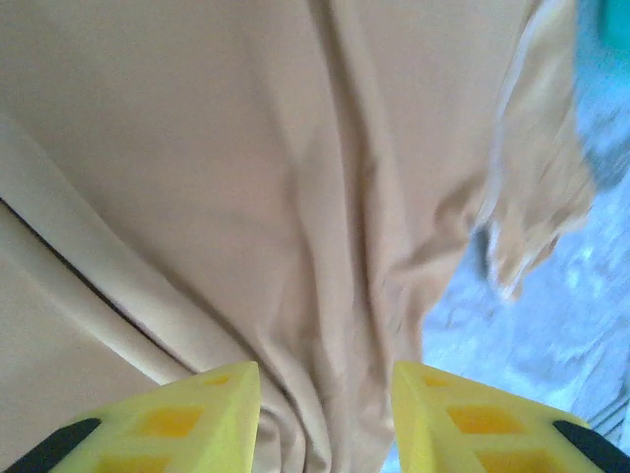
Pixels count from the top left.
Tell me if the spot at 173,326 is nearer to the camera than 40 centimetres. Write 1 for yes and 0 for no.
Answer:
1
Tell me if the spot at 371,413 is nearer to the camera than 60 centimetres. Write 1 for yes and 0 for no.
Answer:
1
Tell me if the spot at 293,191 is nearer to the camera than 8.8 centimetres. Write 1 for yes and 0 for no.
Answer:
0
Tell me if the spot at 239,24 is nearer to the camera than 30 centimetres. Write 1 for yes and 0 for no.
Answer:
1
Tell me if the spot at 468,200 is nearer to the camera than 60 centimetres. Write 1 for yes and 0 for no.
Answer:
1
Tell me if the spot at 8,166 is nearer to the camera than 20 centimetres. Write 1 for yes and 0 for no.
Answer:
1
